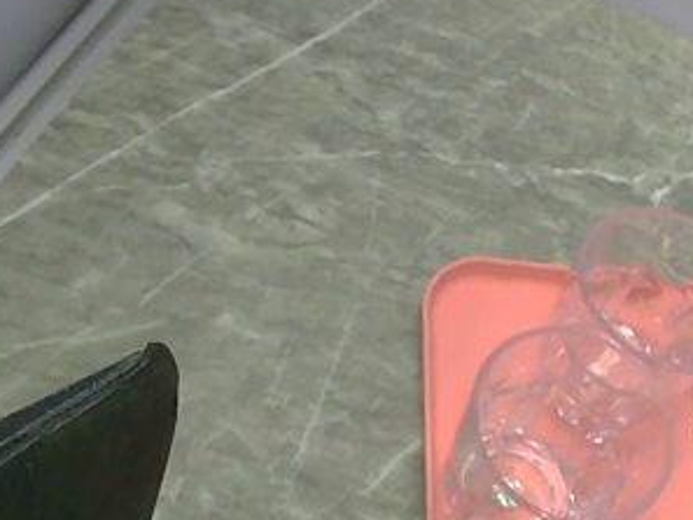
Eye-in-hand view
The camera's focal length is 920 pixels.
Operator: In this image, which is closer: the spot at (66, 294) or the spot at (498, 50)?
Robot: spot at (66, 294)
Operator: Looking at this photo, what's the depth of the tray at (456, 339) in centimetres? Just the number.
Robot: 46.0
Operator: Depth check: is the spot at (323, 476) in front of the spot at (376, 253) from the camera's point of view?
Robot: Yes.
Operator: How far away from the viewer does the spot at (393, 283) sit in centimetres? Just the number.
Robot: 47.6
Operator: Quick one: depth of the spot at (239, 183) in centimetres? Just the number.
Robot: 49.6
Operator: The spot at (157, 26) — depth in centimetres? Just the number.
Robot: 54.6
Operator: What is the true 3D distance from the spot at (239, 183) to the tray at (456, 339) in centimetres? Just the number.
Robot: 14.2
